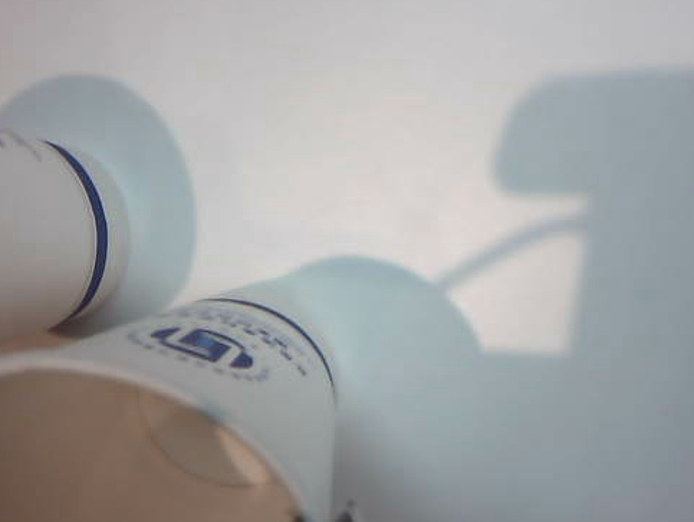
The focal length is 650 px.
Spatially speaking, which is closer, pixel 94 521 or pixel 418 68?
pixel 94 521

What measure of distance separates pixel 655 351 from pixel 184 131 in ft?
0.447

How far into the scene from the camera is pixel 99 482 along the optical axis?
147 mm

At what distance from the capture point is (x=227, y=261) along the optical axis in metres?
0.185

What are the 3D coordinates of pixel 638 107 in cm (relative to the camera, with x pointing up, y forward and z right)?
(3.6, 14.9, 6.8)

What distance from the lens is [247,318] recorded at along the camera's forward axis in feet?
0.496

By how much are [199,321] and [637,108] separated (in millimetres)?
110

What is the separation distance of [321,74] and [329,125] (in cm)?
1.4

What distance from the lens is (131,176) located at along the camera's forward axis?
19.2cm

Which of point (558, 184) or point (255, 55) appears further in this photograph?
point (255, 55)

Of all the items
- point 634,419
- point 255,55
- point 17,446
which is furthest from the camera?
point 255,55

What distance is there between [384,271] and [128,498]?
0.263ft

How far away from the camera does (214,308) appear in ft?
0.509

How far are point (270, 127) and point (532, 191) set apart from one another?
0.071 metres

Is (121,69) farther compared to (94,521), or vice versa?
(121,69)

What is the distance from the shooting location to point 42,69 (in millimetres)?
199

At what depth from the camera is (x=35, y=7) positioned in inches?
7.78

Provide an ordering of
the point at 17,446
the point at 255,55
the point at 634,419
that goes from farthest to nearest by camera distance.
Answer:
the point at 255,55 > the point at 634,419 > the point at 17,446

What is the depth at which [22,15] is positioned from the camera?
199 millimetres

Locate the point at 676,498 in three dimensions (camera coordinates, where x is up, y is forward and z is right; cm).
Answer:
(-5.7, 15.3, 7.9)

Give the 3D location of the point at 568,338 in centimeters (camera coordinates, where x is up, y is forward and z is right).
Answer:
(-1.9, 15.8, 5.5)

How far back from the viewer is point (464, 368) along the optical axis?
0.547ft

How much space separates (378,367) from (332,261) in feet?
0.102
